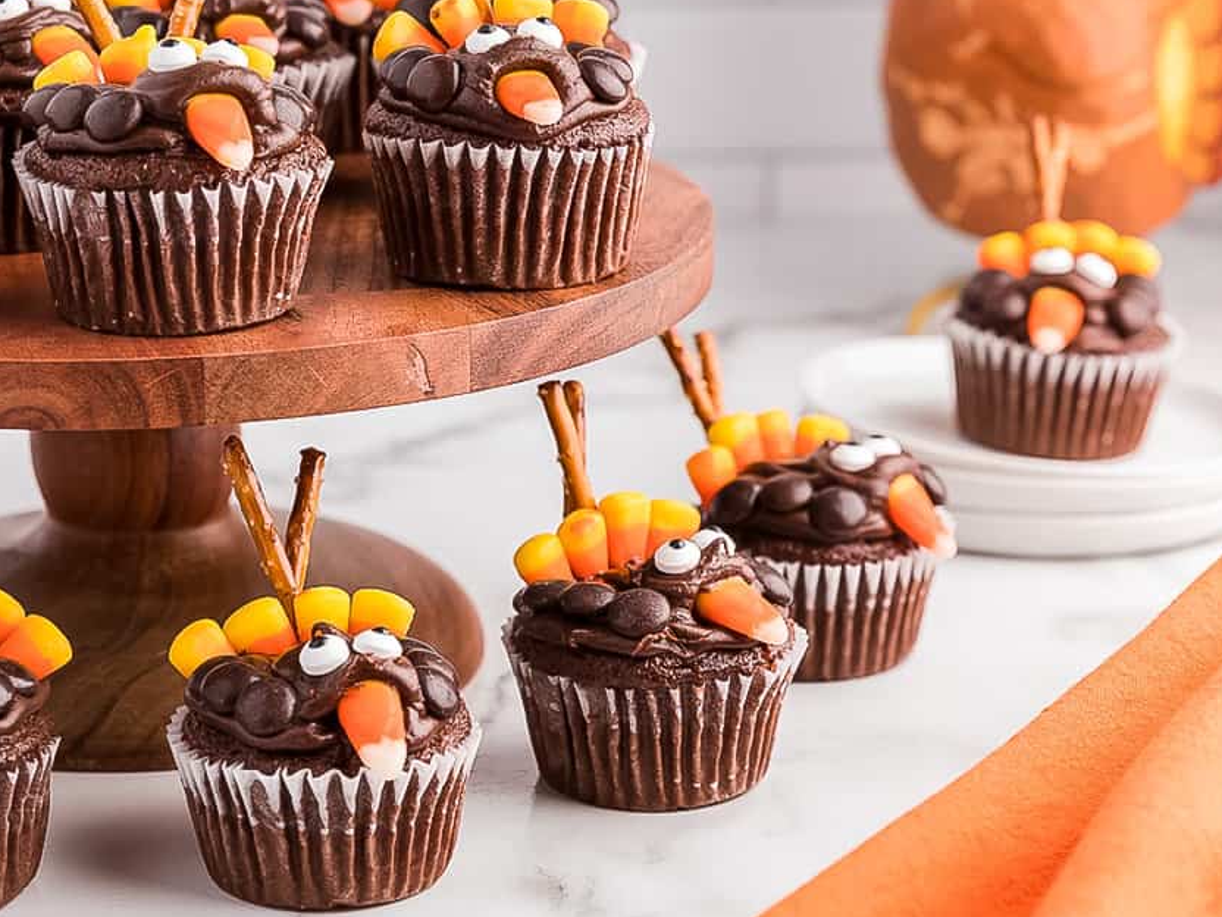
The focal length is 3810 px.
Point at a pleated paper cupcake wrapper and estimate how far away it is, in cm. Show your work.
Pixel: (322, 825)
Edges: (193, 822), (457, 829)
Apparent span = √((457 - 193)² + (829 - 822)²) = 264 px
Physical span ≈ 5.9 cm
Depth = focal length × physical span / apparent span = 3810 × 5.9 / 264 = 85.1 cm
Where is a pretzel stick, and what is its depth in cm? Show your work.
Pixel: (259, 522)
Edges: (229, 437), (294, 613)
Apparent span = √((294 - 229)² + (613 - 437)²) = 188 px
Physical span ≈ 4.3 cm
Depth = focal length × physical span / apparent span = 3810 × 4.3 / 188 = 87.1 cm
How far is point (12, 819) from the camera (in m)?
0.855
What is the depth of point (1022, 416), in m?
1.111
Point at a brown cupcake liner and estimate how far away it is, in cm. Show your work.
Pixel: (178, 250)
Edges: (47, 257), (309, 240)
Apparent span = √((309 - 47)² + (257 - 240)²) = 263 px
Physical span ≈ 5.9 cm
Depth = focal length × physical span / apparent span = 3810 × 5.9 / 263 = 85.5 cm
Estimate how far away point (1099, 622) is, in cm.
104.0
